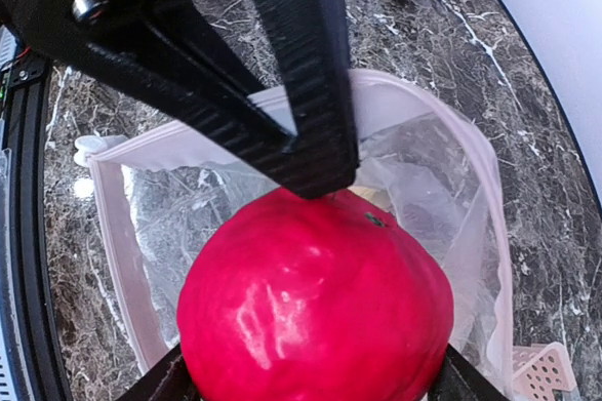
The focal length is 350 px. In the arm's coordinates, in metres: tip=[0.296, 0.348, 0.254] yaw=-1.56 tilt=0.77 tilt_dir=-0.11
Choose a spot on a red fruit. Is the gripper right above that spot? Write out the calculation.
Red fruit: at (315, 304)
Where the gripper would land: (314, 359)
Gap right in the image ~ -0.004 m
Gap up in the image ~ 0.018 m
Image right, in the arm's axes = (cos(yaw), sin(yaw)) = (cos(-1.56), sin(-1.56)) = (0.011, -1.000)
Image up, in the arm's axes = (-sin(yaw), cos(yaw)) = (1.000, 0.011)
Move = gap right * image right + gap up * image up = -0.004 * (0.011, -1.000) + 0.018 * (1.000, 0.011) = (0.018, 0.004) m
Target = tip + move = (0.296, 0.348) + (0.018, 0.004) = (0.314, 0.352) m
Length of the move = sqrt(0.018**2 + 0.004**2) = 0.018 m
Lined up (within 0.02 m)? 0.018 < 0.02, so yes
